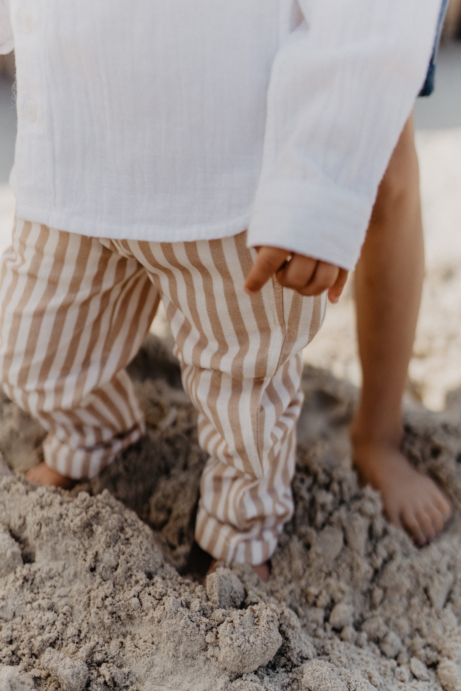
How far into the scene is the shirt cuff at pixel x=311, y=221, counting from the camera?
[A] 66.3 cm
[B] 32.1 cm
A

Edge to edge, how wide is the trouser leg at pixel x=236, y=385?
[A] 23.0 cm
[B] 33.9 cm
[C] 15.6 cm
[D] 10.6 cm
D

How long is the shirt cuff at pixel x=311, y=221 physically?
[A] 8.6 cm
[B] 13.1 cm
A

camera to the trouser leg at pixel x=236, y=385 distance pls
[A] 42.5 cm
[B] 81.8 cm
B

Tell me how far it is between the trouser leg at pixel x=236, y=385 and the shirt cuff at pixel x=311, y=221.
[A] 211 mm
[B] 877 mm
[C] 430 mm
A

